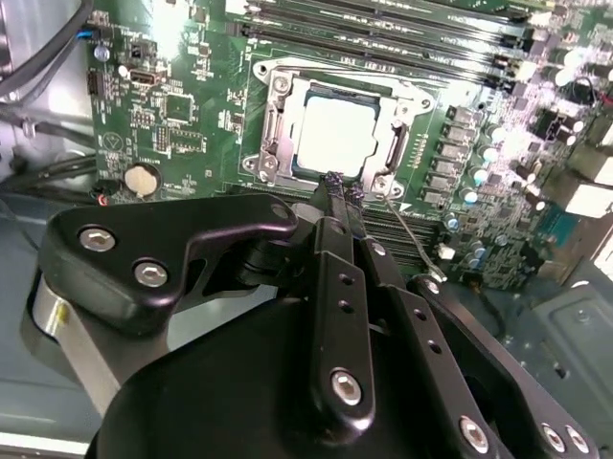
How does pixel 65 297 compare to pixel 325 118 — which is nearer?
pixel 65 297

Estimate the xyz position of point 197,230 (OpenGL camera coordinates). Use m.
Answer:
(-0.024, -0.001, -0.087)

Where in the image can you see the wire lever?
[420, 251]

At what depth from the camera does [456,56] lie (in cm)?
20.1

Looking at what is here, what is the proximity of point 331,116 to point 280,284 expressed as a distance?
129mm

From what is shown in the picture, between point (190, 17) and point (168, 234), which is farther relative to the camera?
point (190, 17)

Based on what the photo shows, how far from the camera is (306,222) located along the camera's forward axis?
12.4cm

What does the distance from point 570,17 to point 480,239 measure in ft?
0.442

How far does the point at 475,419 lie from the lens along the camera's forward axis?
2.66 inches

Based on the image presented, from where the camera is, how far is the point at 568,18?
0.192 metres

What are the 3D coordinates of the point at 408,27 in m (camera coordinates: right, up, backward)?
(0.053, 0.103, -0.194)

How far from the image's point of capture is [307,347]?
71 mm

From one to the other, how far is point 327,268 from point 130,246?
44 mm

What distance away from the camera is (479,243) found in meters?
0.259

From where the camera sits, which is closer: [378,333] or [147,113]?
[378,333]

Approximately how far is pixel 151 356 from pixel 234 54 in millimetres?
180

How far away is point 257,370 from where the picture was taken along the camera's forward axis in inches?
2.63

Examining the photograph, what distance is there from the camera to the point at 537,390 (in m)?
0.088
